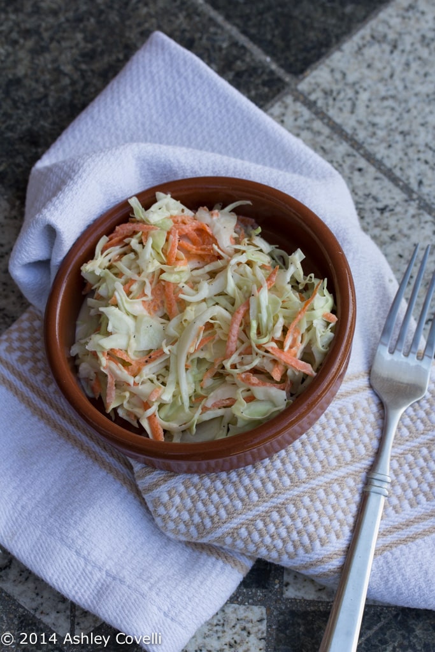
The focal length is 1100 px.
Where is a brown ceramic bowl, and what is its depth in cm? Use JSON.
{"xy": [276, 232], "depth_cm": 48.1}
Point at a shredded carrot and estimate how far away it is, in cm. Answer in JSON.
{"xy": [300, 316], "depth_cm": 43.7}
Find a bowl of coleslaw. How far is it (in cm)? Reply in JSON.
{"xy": [200, 323], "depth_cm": 43.8}
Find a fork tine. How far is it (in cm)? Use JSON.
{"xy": [397, 303], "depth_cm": 47.4}
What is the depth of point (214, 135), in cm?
52.2
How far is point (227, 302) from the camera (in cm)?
45.0
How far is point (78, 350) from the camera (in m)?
0.463
